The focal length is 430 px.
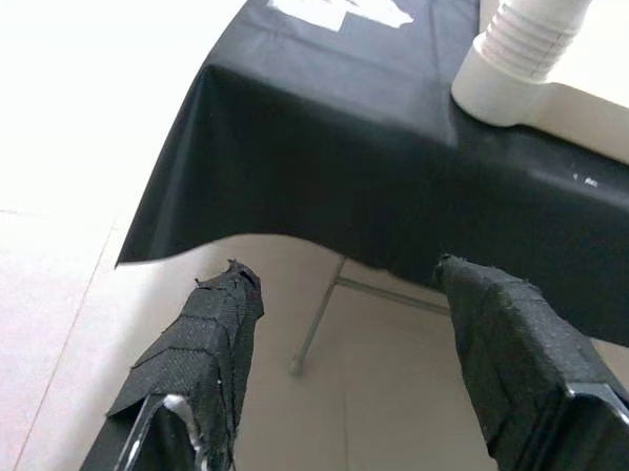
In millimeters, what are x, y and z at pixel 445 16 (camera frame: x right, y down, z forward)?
(149, -250, 484)

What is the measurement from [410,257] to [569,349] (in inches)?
12.95

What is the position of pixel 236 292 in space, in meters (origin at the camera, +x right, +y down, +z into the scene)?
(-0.016, 0.011, 0.087)

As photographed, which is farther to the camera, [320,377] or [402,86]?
[320,377]

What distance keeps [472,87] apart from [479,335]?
1.022 ft

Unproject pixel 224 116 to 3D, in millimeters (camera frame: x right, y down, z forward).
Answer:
(-73, -97, 350)

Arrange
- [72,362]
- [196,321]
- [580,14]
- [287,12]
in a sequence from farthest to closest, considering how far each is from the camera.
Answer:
[72,362], [287,12], [580,14], [196,321]

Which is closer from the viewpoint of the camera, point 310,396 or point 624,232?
point 624,232

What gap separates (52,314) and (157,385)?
894 millimetres

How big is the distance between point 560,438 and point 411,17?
48.4cm

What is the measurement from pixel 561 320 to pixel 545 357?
10mm

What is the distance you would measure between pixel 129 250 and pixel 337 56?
25.8cm

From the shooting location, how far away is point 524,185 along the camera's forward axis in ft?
1.083

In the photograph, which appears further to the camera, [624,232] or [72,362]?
[72,362]

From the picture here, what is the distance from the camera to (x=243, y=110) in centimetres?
34.4

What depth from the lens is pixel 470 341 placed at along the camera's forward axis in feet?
0.287

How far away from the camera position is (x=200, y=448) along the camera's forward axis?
6.6 centimetres

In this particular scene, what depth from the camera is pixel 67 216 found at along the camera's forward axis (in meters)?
0.927

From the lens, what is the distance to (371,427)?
32.62 inches

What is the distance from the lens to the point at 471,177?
13.16 inches

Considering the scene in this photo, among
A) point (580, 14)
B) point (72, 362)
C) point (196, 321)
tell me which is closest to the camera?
point (196, 321)

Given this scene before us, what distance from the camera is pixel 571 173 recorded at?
33.8 centimetres

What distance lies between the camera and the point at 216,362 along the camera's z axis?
0.227 feet
